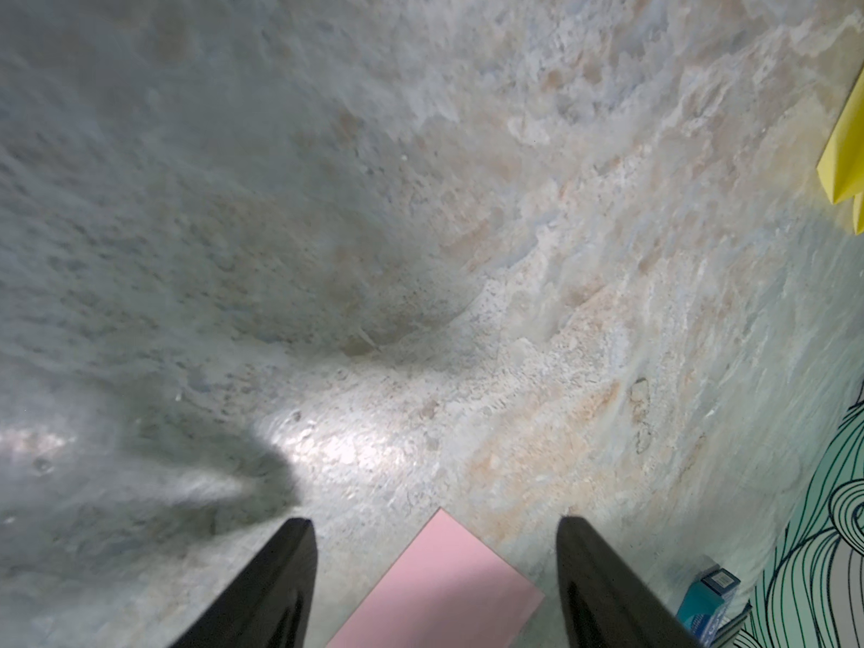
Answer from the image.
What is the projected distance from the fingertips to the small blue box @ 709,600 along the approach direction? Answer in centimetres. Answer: 14.9 cm
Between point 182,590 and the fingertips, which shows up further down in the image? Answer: point 182,590
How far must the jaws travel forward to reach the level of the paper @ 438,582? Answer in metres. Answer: 0.030 m
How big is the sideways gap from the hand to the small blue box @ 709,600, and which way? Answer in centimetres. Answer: 27.9 cm to the right
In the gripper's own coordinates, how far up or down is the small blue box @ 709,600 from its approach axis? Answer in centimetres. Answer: 30.7 cm down
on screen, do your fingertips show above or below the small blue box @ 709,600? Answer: above
